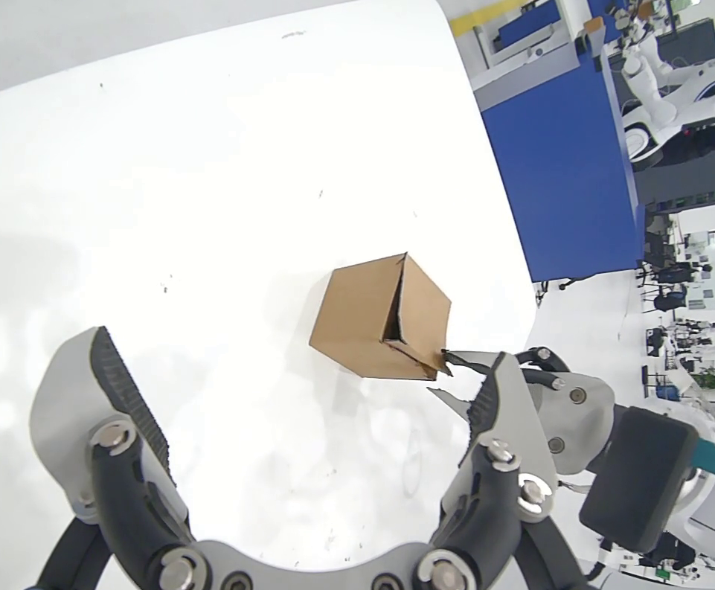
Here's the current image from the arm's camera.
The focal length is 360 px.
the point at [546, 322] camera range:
315.5cm
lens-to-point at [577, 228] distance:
118.6cm
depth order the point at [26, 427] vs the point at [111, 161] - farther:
The point at [111, 161]
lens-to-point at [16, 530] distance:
14.3cm
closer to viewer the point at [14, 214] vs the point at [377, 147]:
The point at [14, 214]
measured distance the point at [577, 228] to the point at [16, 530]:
138.1cm
